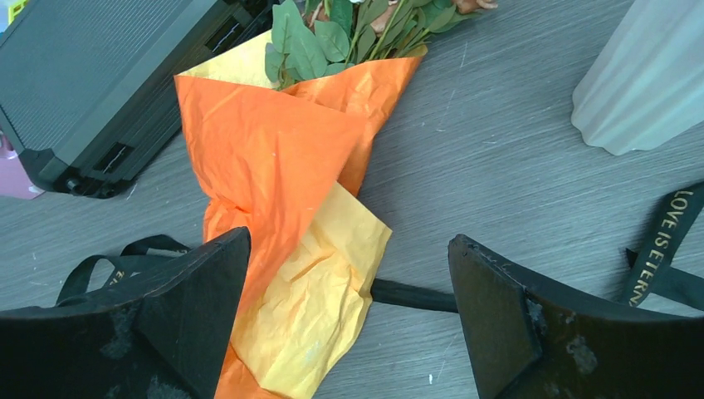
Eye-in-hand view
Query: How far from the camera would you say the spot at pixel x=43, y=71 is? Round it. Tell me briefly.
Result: The spot at pixel x=43, y=71 appears at a camera distance of 40cm.
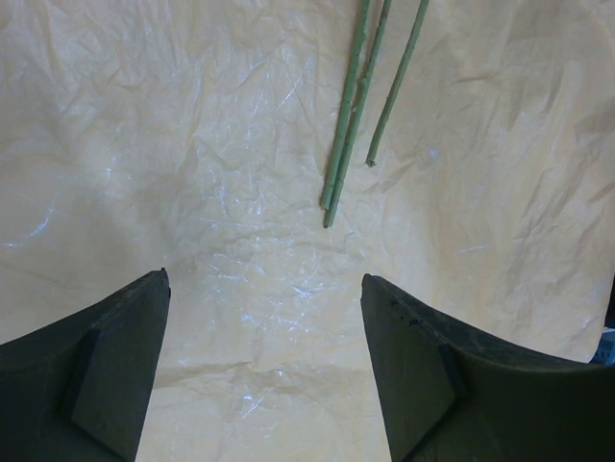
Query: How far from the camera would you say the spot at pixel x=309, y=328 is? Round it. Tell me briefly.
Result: The spot at pixel x=309, y=328 appears at a camera distance of 26cm.
